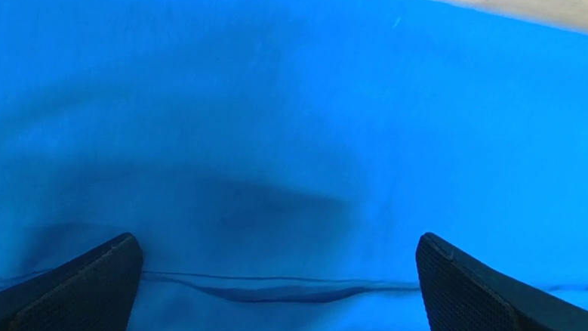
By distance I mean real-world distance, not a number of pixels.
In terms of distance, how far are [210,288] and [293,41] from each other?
86 millimetres

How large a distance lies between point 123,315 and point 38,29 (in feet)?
0.262

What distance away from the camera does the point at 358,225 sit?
0.175 meters

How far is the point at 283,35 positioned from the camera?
15.0 centimetres

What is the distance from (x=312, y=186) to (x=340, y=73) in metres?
0.038

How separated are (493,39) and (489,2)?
0.041 feet

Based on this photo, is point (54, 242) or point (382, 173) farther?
point (382, 173)

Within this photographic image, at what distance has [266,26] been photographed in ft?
0.484

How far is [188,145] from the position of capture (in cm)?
15.1

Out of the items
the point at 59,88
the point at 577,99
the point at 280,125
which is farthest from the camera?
the point at 577,99

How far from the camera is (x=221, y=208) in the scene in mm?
159

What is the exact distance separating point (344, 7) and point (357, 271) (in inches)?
3.63

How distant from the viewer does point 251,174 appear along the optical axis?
0.159 metres

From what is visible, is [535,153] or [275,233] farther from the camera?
[535,153]

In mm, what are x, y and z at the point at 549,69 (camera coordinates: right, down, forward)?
(94, -35, 181)

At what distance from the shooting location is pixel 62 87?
13.6 centimetres

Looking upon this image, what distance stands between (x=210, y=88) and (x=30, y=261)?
7.5 centimetres

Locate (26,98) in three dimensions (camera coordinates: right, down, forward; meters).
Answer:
(-0.073, -0.018, 0.134)

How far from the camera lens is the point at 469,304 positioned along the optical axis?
104mm

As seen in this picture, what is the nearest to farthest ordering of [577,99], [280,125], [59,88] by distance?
[59,88], [280,125], [577,99]

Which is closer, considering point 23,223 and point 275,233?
point 23,223

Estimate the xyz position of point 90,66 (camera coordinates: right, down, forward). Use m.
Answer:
(-0.056, -0.027, 0.137)

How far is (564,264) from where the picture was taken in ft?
0.690
